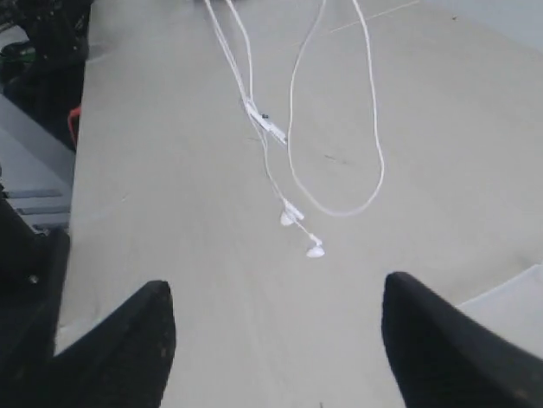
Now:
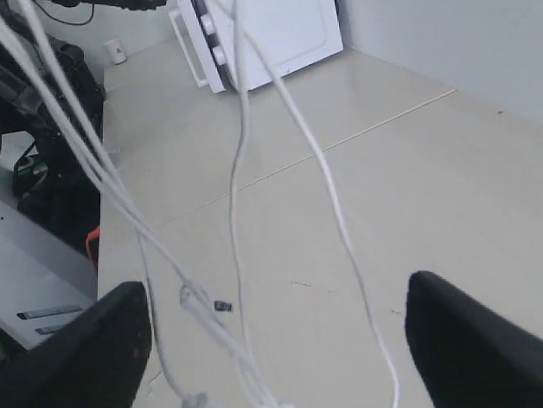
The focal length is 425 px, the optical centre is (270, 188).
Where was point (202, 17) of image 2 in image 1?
out of view
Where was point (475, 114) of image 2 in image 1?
[433, 20]
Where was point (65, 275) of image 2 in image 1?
[48, 163]
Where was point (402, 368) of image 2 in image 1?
[324, 191]
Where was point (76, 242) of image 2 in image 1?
[60, 133]
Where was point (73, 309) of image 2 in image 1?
[56, 196]
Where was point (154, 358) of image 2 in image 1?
[125, 187]
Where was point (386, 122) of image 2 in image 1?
[354, 24]
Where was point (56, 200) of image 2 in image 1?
[42, 87]
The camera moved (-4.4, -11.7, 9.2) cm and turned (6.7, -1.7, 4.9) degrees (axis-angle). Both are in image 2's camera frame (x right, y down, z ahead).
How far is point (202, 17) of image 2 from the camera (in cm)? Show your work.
Same point in image 1: out of view, so can't triangulate
Estimated depth ≈ 100.4 cm
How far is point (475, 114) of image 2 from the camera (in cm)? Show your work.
Same point in image 1: (433, 20)
Lens distortion: small
Corrected for the turn = (433, 20) rotated by (-6.7, 1.7, -4.9) degrees = (428, 60)
Parallax in y = 60 - 114 = -54 px
Pixels from centre = 60 - 188 = -128 px
Depth = (focal length × move down - pixels from centre × move ahead) / parallax = (425 × (-11.7) - (-128) × 9.2) / (-54) = (-4972.5 - (-1177.6)) / (-54) = -3794.9 / (-54) = 70.3 cm
